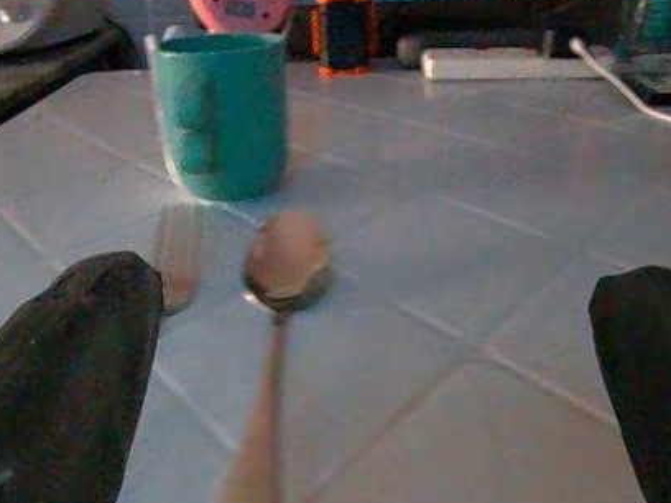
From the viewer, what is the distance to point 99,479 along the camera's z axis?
74 millimetres

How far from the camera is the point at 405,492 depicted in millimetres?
199

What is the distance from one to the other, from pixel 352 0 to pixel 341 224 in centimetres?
39.7

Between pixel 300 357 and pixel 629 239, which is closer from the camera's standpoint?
pixel 300 357

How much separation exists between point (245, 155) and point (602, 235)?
0.20 metres

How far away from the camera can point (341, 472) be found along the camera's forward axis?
0.21 meters

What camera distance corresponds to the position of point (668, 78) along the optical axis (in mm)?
607

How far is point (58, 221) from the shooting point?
15.18 inches

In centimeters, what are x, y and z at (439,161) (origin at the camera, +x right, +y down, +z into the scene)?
(7.0, -6.0, 45.6)

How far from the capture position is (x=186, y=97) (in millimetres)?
354

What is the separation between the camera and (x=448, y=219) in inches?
14.64

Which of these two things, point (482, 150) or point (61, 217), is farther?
point (482, 150)

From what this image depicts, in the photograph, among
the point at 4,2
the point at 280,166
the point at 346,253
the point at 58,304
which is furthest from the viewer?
the point at 4,2

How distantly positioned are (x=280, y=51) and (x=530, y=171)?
0.587ft

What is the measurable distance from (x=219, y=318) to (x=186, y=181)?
0.13 meters

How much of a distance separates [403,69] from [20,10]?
495 mm

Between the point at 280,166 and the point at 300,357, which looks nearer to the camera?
the point at 300,357

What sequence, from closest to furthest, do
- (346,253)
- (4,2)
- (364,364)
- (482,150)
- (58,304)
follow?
(58,304)
(364,364)
(346,253)
(482,150)
(4,2)

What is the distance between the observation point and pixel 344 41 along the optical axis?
27.55 inches

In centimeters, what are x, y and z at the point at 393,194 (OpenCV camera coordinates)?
(3.5, -3.4, 40.6)

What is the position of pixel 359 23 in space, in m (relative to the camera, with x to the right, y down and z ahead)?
(0.024, -0.234, 0.694)

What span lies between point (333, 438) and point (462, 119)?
0.38 metres

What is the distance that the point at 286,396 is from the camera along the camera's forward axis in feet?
0.78
